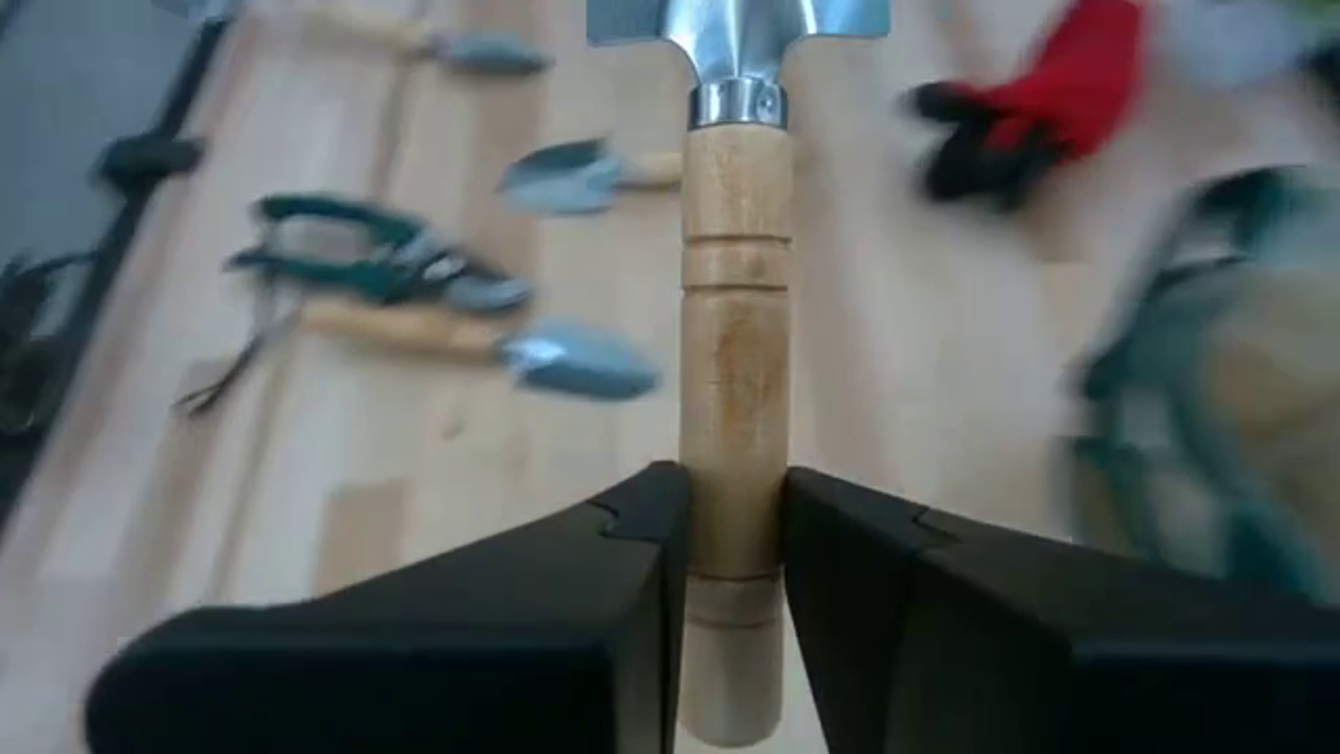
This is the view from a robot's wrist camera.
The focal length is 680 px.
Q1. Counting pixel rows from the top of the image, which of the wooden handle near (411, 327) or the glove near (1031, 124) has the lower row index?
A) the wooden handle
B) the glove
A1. B)

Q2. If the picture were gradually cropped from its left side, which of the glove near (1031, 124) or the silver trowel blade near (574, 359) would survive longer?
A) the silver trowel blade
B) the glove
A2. B)

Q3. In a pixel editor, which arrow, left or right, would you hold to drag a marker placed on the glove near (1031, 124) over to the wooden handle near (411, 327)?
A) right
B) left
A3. B)

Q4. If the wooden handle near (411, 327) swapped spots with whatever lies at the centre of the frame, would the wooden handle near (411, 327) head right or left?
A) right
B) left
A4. A)

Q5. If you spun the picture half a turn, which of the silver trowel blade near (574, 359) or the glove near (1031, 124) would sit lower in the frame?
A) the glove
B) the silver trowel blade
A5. A)

